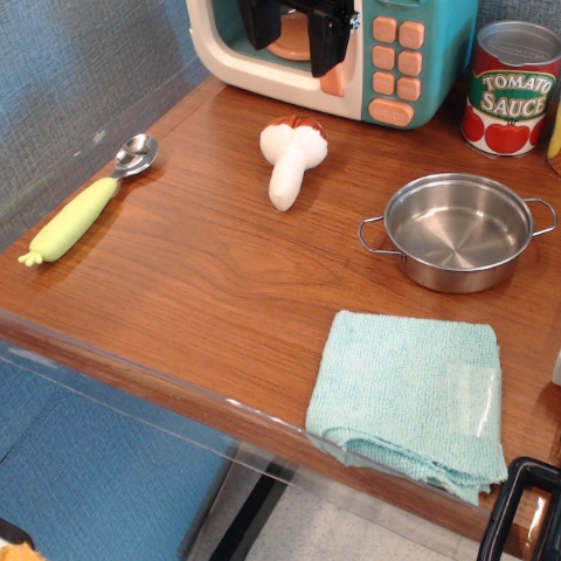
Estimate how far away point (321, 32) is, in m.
0.440
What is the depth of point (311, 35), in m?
0.448
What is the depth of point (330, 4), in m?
0.434
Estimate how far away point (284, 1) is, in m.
0.458
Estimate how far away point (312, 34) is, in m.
0.447
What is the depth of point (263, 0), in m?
0.475
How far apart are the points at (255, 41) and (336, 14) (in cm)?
7.8
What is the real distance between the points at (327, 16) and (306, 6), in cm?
2.5
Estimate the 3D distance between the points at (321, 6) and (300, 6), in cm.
2.2
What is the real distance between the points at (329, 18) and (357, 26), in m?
0.020
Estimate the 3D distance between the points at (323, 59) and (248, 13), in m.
0.064
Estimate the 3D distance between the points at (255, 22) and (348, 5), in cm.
8.1
